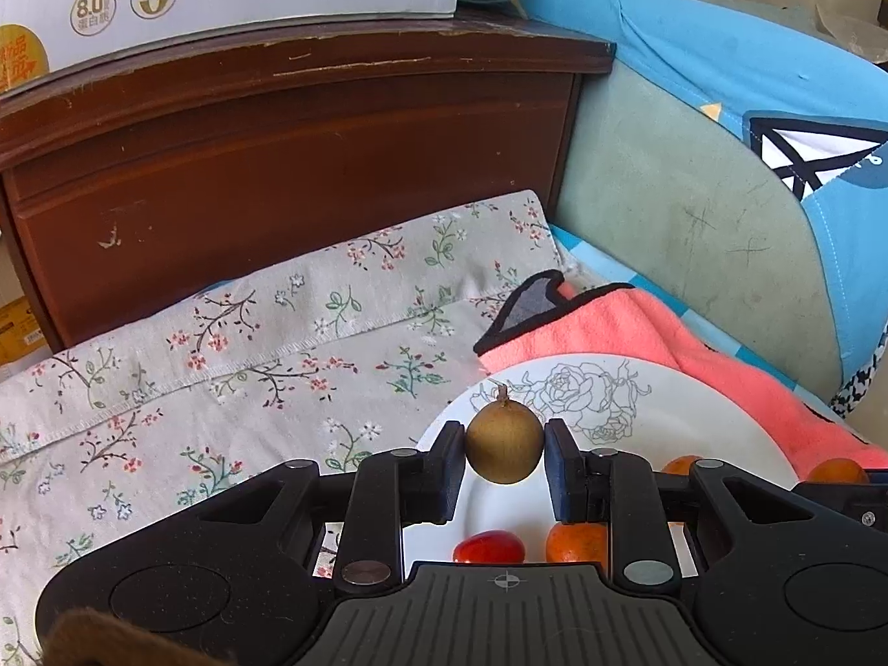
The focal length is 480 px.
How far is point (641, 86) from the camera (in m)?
0.360
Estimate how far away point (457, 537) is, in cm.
18.8
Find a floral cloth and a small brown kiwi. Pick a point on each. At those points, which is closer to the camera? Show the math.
Floral cloth: pixel (330, 354), depth: about 27.7 cm
Small brown kiwi: pixel (506, 433), depth: about 14.4 cm
Depths: 14.4 < 27.7
Closer to the camera: small brown kiwi
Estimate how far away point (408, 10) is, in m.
0.296
